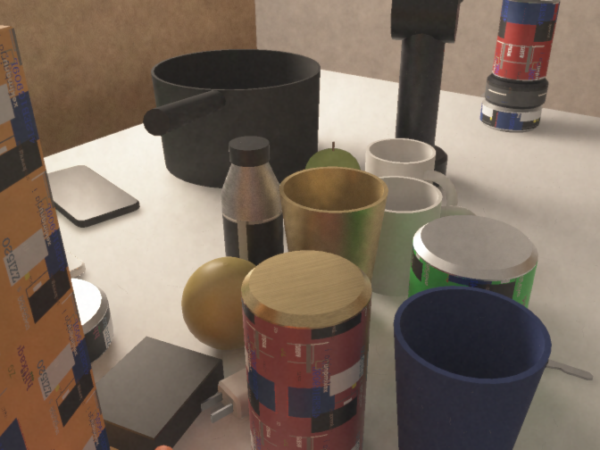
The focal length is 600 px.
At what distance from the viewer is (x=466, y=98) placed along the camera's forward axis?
99.4 centimetres

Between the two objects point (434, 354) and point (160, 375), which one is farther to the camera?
point (160, 375)

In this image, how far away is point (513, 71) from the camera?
81.3 cm

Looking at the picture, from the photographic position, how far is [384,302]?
489mm

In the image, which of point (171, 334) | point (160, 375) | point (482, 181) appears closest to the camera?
point (160, 375)

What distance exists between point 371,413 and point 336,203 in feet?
0.535

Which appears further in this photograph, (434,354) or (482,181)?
(482,181)

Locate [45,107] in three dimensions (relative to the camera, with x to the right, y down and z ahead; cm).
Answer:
(-37.9, -17.5, 90.3)

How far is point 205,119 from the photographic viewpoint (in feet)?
2.124

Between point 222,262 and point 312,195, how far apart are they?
0.297 ft

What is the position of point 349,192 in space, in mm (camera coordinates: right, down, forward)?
(38, -25, 460)

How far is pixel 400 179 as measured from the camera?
20.42 inches

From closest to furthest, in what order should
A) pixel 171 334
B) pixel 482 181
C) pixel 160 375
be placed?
pixel 160 375, pixel 171 334, pixel 482 181

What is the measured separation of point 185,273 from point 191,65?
35.9 centimetres

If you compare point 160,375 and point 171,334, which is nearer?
point 160,375

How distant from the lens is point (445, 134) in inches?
33.11

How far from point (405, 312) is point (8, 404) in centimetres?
18.1

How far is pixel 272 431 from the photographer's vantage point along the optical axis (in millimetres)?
313

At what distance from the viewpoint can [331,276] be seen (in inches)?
11.92

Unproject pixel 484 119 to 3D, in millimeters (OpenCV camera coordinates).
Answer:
(270, -155, 865)

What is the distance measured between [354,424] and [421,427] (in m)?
0.049

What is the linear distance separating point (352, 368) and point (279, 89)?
0.411 meters

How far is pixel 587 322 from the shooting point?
1.515 ft
